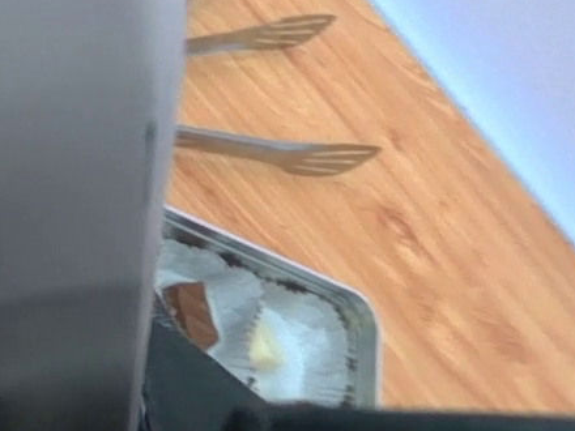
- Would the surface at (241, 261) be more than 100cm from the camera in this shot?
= No
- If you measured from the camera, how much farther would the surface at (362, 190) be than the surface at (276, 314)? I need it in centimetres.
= 13.6
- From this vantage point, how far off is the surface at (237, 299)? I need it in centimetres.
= 44.6
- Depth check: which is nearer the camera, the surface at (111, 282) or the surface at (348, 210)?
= surface at (111, 282)
